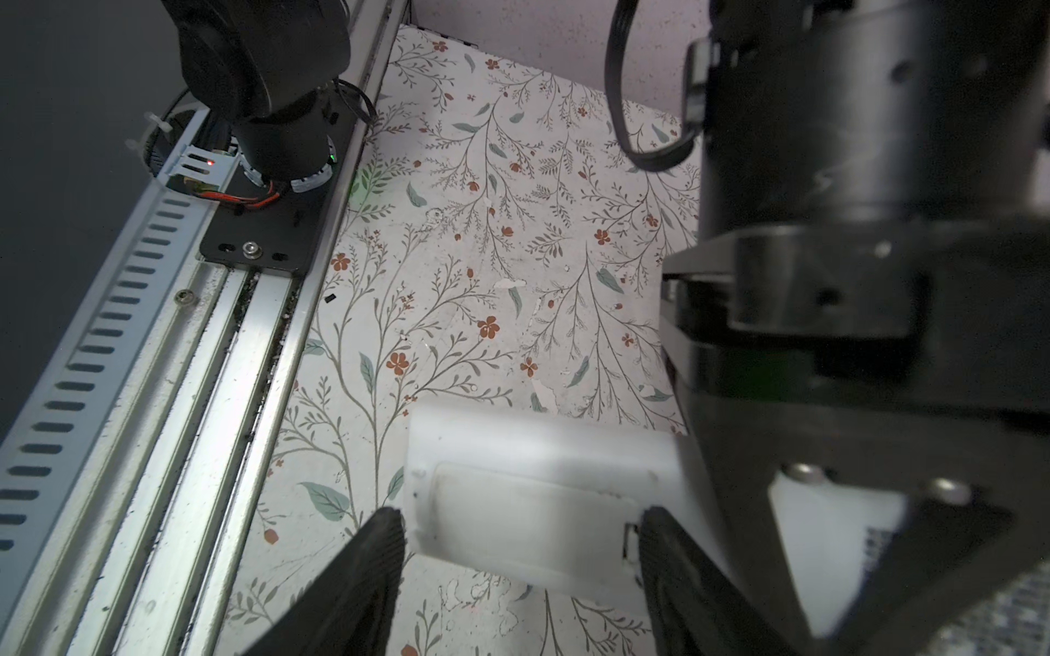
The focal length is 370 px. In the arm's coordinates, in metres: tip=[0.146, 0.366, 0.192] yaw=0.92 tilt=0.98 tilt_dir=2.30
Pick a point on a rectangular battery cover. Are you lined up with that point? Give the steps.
Rectangular battery cover: at (528, 506)
Going straight down, the gripper lands at: (507, 527)
Gap right in the picture ≈ 0.005 m
Gap up in the picture ≈ 0.005 m
Picture right, in the arm's axes = (cos(yaw), sin(yaw)) = (cos(0.92), sin(0.92)) = (0.606, 0.796)
Picture up, in the arm's axes = (-sin(yaw), cos(yaw)) = (-0.796, 0.606)
Move = gap right × picture right + gap up × picture up = 0.005 × (0.606, 0.796) + 0.005 × (-0.796, 0.606) = (-0.001, 0.007) m
Goal = tip + move = (0.146, 0.366) + (-0.001, 0.007) = (0.145, 0.373) m
Length of the move = √((-0.001)² + 0.007²) = 0.007 m
Lined up (within 0.02 m)? 0.007 < 0.02, so yes
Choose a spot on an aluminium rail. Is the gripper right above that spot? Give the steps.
Aluminium rail: at (227, 369)
Going straight down, the gripper lands at: (507, 527)
Gap right in the picture ≈ -0.151 m
Gap up in the picture ≈ 0.088 m
Picture right, in the arm's axes = (cos(yaw), sin(yaw)) = (cos(0.92), sin(0.92)) = (0.606, 0.796)
Picture up, in the arm's axes = (-sin(yaw), cos(yaw)) = (-0.796, 0.606)
Move = gap right × picture right + gap up × picture up = -0.151 × (0.606, 0.796) + 0.088 × (-0.796, 0.606) = (-0.162, -0.067) m
Goal = tip + move = (0.146, 0.366) + (-0.162, -0.067) = (-0.016, 0.299) m
Length of the move = √((-0.162)² + (-0.067)²) = 0.175 m
Lined up (within 0.02 m)? 0.175 ≥ 0.02, so no
